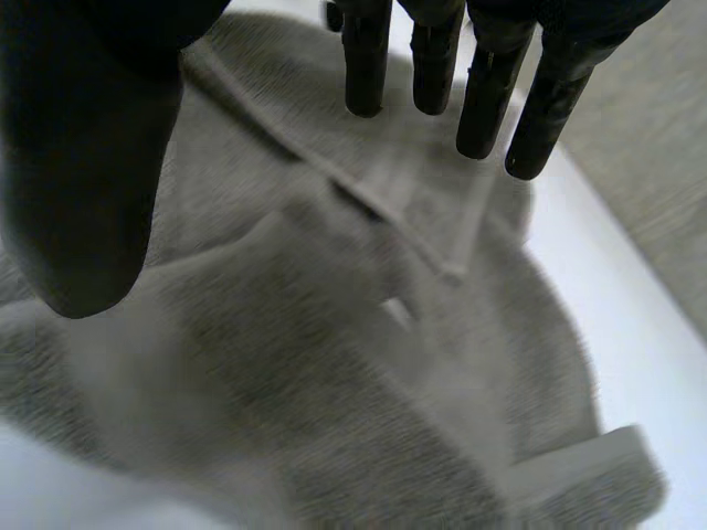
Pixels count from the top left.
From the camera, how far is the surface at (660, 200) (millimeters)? 650
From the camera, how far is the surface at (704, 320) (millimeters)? 603
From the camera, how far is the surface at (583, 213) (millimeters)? 640
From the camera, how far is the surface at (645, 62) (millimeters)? 673
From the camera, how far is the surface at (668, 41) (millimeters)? 650
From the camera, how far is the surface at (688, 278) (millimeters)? 618
